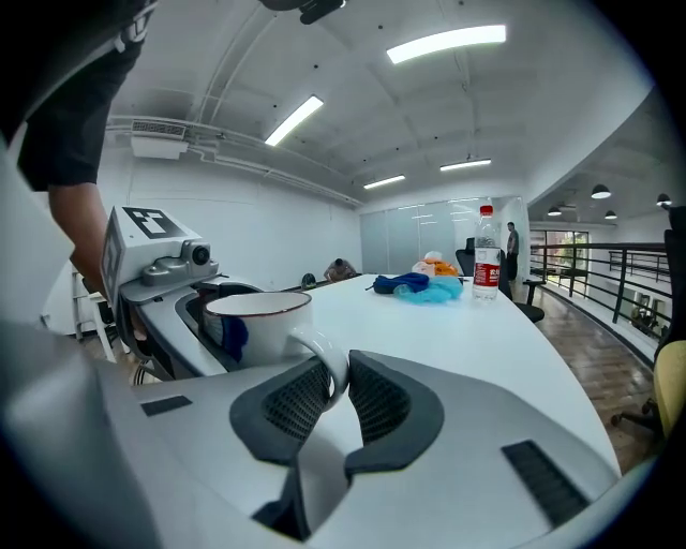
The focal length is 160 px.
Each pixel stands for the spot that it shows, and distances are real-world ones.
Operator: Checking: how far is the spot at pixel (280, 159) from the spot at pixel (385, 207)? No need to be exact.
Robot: 12 feet
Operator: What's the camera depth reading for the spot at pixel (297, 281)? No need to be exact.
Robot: 14 feet
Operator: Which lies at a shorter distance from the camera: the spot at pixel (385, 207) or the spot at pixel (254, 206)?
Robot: the spot at pixel (254, 206)
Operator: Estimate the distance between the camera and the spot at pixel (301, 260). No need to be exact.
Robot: 14 feet
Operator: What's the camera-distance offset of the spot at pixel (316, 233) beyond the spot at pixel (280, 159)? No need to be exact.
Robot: 5 feet
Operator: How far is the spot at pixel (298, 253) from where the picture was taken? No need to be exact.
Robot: 14 feet
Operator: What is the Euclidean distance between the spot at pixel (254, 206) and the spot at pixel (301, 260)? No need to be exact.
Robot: 6 feet
